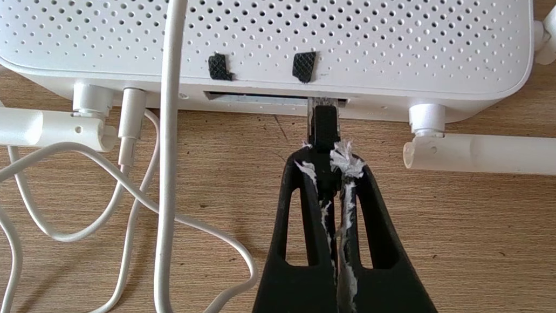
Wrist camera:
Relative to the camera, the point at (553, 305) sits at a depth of 5.7 inches.
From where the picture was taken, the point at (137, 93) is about 5.8 inches away.
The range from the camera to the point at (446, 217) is 6.2 inches.
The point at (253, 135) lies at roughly 6.7 inches from the camera.
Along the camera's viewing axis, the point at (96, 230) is 6.5 inches out.
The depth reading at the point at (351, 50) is 5.3 inches.
